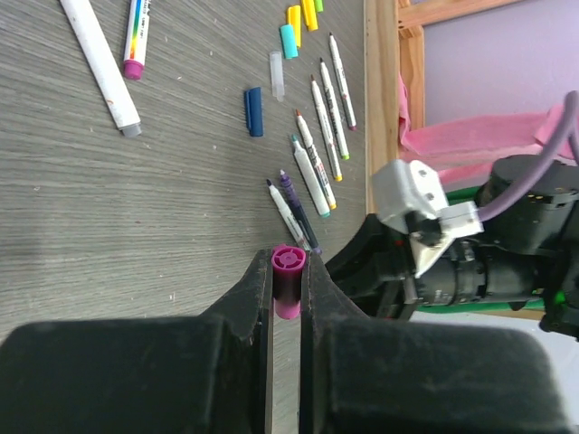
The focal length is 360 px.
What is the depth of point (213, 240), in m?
0.270
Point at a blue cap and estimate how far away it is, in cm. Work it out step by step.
Pixel: (254, 117)
Endpoints: (252, 89), (255, 136)
Apparent span = sqrt((255 - 252)**2 + (136 - 89)**2) = 47 px
Physical span ~ 3.9 cm
Distance = focal length * physical span / apparent span = 360 * 3.9 / 47 = 29.9 cm
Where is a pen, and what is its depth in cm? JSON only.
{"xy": [330, 95], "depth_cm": 43.8}
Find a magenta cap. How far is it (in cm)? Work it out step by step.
Pixel: (288, 259)
Endpoints: (281, 317), (290, 246)
Apparent span = sqrt((290 - 281)**2 + (317 - 246)**2) = 72 px
Physical span ~ 2.7 cm
Distance = focal length * physical span / apparent span = 360 * 2.7 / 72 = 13.5 cm
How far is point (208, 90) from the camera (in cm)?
26.4
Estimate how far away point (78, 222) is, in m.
0.182
